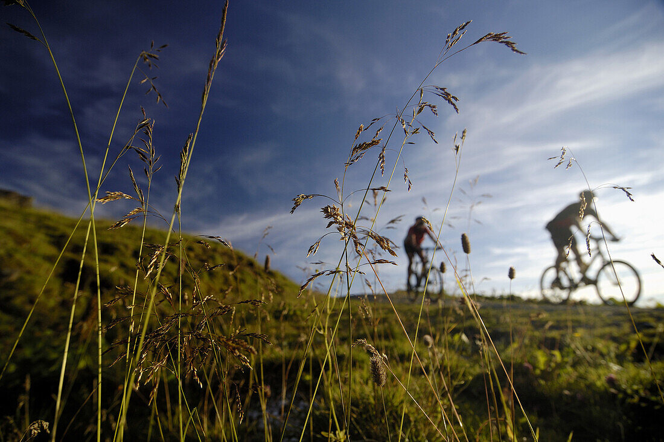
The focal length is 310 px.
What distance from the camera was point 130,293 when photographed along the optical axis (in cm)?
118

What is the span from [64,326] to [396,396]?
4.57m

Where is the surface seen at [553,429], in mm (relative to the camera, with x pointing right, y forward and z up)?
(2143, 2994, -2006)

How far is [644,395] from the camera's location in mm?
2754

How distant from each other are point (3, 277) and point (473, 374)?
6890 millimetres

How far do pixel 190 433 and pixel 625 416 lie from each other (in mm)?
3911

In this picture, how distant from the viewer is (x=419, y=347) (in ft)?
15.2

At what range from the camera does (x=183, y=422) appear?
2773mm

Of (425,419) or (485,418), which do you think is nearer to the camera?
(425,419)

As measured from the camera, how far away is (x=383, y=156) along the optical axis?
1437mm

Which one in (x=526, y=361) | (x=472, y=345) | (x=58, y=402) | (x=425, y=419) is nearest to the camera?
(x=58, y=402)

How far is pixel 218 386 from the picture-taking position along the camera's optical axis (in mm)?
3287

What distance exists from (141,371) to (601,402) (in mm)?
4298

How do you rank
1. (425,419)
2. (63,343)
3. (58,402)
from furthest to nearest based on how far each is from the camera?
(63,343) → (425,419) → (58,402)

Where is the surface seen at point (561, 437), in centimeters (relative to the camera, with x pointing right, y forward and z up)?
(194, 262, -182)

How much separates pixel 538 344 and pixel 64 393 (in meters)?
6.67

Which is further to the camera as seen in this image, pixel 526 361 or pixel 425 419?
pixel 526 361

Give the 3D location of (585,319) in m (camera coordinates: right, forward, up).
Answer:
(6.01, 7.36, -2.33)

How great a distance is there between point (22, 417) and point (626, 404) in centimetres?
559

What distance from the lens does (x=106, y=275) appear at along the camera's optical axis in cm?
537

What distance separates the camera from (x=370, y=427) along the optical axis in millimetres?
2289

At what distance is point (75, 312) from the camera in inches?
181

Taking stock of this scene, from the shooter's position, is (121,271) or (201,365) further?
(121,271)
